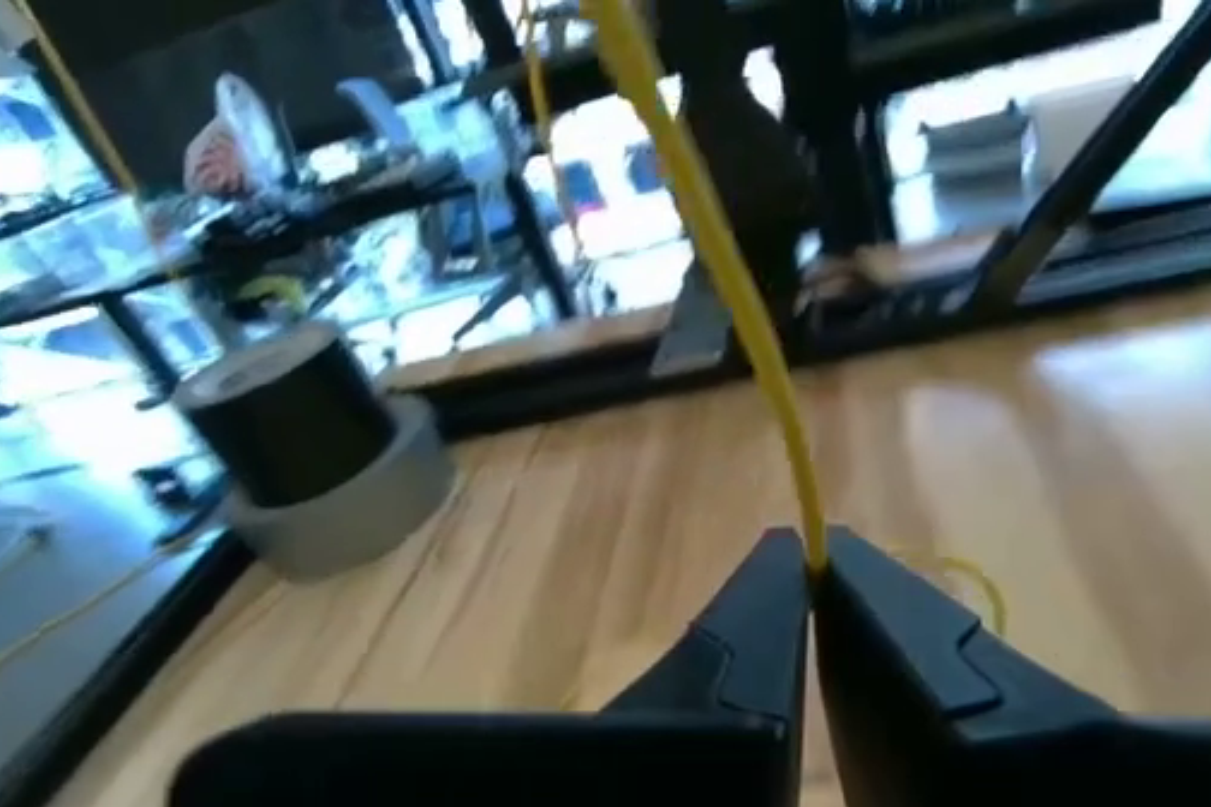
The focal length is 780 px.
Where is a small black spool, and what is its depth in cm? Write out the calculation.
Position in the image: (289, 416)
Edges: (221, 458), (362, 370)
Size in pixels = sqrt((362 - 221)**2 + (458 - 370)**2) = 166 px
Actual size ~ 9.5 cm
Distance = focal length * actual size / size in pixels = 780 * 9.5 / 166 = 44.6 cm
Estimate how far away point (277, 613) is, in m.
0.473
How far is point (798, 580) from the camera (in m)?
0.087
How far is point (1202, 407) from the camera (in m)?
0.393
